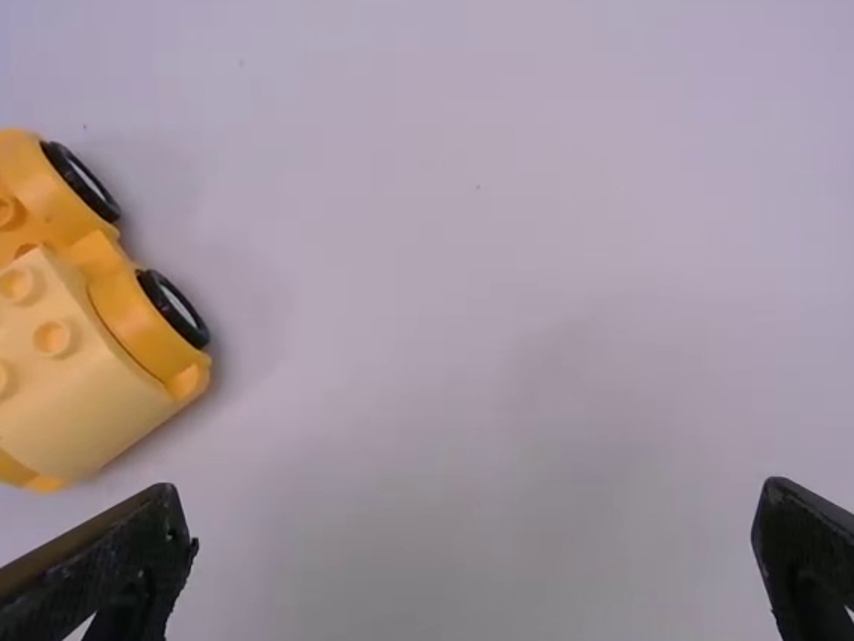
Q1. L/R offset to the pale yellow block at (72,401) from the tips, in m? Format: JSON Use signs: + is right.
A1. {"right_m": -0.096}

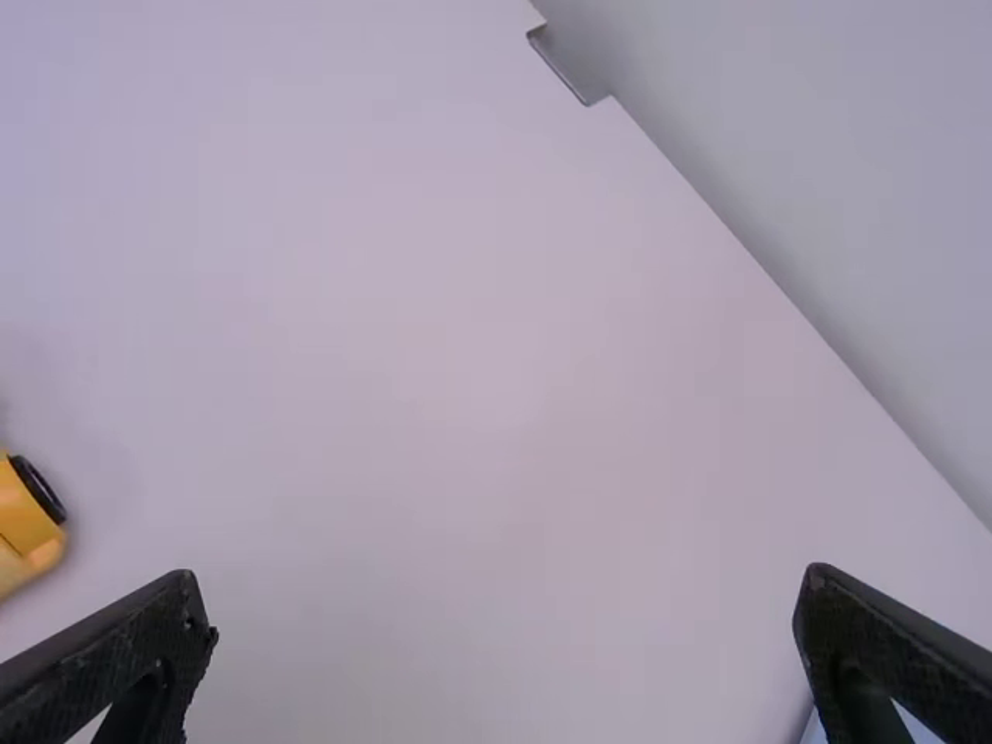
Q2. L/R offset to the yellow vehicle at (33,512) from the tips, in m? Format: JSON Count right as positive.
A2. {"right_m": -0.144}

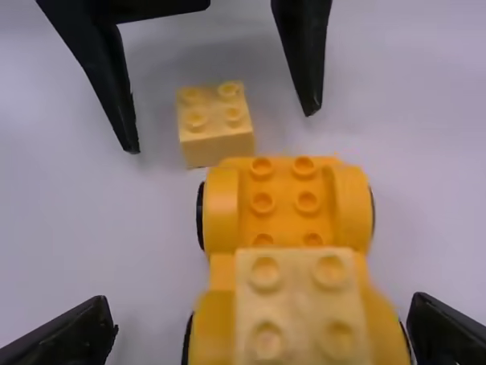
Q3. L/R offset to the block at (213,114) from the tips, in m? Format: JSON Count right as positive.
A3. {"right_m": -0.021}

